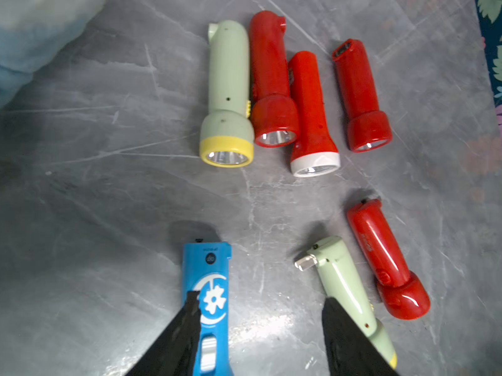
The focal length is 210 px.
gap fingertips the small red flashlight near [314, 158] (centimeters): 13
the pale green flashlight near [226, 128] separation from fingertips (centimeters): 12
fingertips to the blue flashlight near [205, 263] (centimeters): 7
